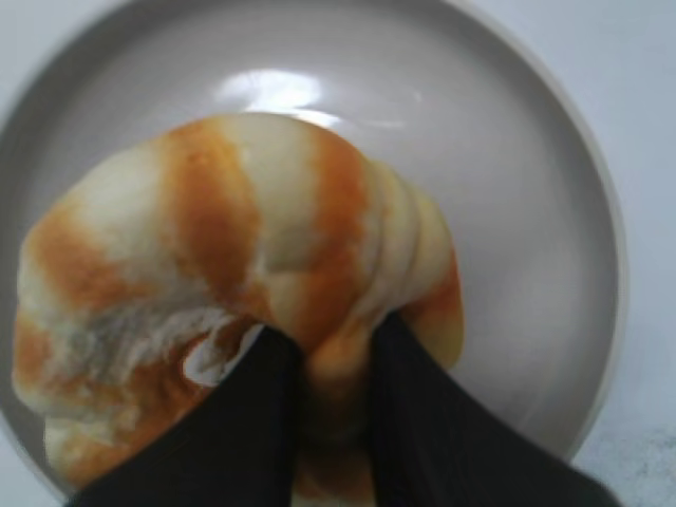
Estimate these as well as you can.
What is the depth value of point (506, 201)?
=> 172 millimeters
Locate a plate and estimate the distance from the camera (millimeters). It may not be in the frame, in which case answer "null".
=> (528, 243), 172 millimeters
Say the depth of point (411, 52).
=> 173 millimeters
